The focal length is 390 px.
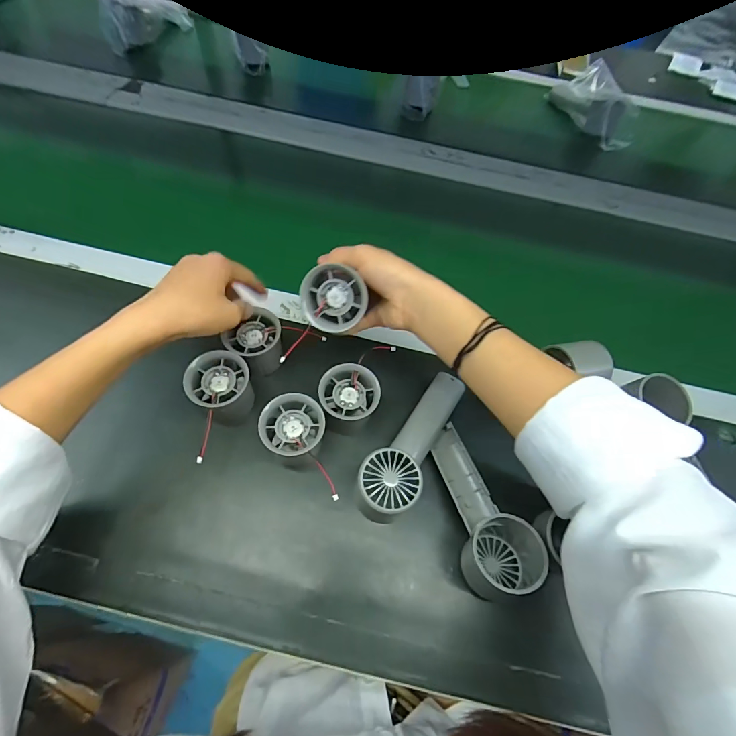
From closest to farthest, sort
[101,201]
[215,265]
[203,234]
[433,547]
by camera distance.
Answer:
[215,265], [433,547], [101,201], [203,234]

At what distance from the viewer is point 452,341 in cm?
29.8

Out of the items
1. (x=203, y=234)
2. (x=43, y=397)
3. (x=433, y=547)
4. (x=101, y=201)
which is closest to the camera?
(x=43, y=397)

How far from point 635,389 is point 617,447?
0.180m

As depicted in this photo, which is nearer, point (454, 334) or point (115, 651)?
point (454, 334)

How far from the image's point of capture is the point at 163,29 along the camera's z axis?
757 millimetres

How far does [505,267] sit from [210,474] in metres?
0.742

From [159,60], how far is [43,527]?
0.919m

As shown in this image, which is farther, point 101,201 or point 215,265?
point 101,201

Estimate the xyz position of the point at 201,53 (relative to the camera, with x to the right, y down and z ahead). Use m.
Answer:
(-0.378, -0.712, 0.882)

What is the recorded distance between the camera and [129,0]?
0.695 meters

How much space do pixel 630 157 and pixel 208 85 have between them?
1165 millimetres

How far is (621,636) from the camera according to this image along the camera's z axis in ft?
0.688

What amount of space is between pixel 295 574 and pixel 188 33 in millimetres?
1035

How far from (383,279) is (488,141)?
0.739 metres

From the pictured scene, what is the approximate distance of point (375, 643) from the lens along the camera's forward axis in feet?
1.020

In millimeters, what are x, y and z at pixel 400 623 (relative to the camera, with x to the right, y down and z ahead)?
(27, 211, 321)

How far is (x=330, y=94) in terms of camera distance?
88.1 centimetres

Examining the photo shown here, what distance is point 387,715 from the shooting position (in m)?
0.350

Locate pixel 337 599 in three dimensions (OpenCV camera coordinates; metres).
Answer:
(-0.025, 0.192, 0.322)

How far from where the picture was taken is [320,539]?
344 millimetres

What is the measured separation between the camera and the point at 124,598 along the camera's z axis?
1.013 feet

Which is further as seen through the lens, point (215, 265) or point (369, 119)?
point (369, 119)
